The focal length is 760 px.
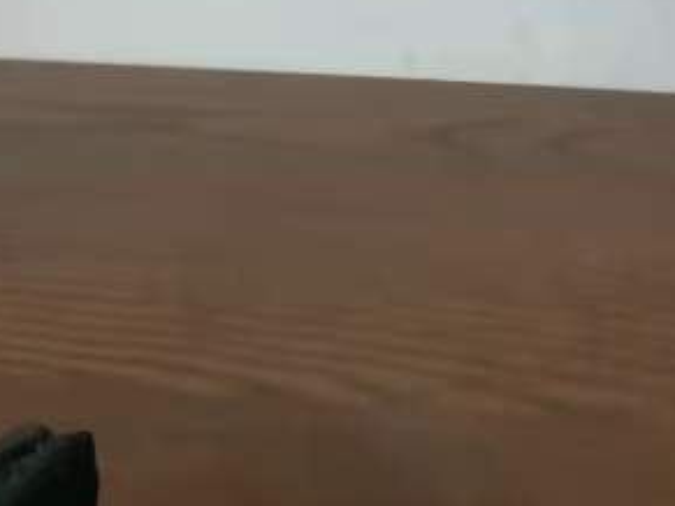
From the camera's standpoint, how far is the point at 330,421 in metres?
0.32

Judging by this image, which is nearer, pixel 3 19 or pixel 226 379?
pixel 226 379

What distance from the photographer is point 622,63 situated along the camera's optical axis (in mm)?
568

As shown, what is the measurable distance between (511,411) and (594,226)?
6.21 inches

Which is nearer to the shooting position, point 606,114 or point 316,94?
point 606,114

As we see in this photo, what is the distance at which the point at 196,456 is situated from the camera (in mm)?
312

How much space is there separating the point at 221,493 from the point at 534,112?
377mm

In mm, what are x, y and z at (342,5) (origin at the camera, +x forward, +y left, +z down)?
(588, -5, -195)

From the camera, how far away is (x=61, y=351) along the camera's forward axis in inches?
14.44

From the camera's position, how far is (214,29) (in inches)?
24.41

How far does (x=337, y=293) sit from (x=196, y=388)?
0.09 metres

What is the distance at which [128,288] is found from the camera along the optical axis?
40.4cm

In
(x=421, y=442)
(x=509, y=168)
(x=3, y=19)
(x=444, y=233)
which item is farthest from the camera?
(x=3, y=19)

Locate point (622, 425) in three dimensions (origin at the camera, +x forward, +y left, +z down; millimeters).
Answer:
(309, -120, 73)

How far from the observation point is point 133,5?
623 millimetres

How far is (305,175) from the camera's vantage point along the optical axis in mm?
491

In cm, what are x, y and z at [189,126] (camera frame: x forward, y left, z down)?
(55.5, 10.5, -9.2)

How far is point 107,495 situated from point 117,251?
6.47 inches

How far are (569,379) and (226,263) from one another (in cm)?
19.0

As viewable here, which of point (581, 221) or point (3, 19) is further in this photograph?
point (3, 19)

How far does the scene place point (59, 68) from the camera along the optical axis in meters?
0.65

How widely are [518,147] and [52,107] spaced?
348 millimetres

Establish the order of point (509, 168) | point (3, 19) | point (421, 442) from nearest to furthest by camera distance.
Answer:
point (421, 442), point (509, 168), point (3, 19)
